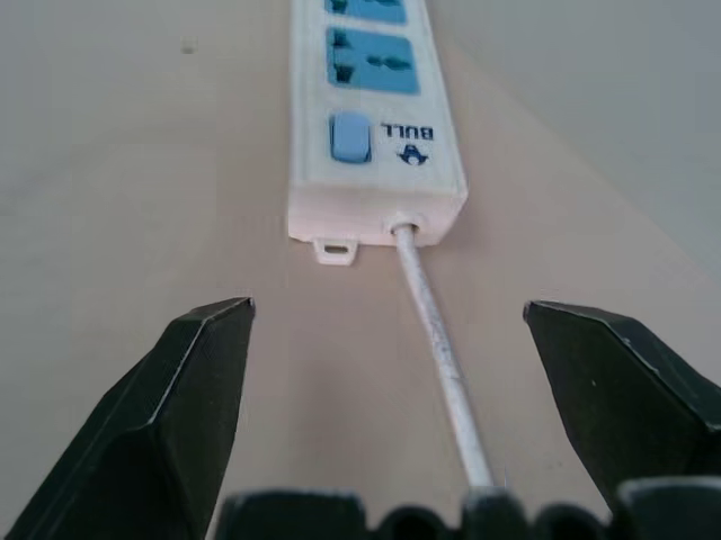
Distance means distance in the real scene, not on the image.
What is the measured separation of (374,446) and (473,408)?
0.035 m

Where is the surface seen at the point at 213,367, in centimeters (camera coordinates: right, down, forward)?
(-2.4, 1.7, 7.7)

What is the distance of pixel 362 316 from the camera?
164 millimetres

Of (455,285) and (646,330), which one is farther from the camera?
(455,285)

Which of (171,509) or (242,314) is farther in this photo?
(242,314)

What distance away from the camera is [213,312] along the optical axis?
0.270ft

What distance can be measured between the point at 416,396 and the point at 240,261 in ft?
0.261

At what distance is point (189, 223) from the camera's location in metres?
0.169

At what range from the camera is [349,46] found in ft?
0.586

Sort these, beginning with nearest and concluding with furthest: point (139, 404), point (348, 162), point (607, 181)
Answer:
point (139, 404) < point (348, 162) < point (607, 181)

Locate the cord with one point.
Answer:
(435, 338)

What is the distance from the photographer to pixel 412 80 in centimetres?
17.7

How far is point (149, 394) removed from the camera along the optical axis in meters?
0.062

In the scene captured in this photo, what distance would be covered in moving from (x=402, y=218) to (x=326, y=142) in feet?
0.124

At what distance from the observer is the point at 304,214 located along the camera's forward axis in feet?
0.506

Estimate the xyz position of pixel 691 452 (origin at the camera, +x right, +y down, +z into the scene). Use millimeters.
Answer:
(45, 25, 59)

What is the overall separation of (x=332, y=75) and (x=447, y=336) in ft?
0.349

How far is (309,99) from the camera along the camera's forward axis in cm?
16.0
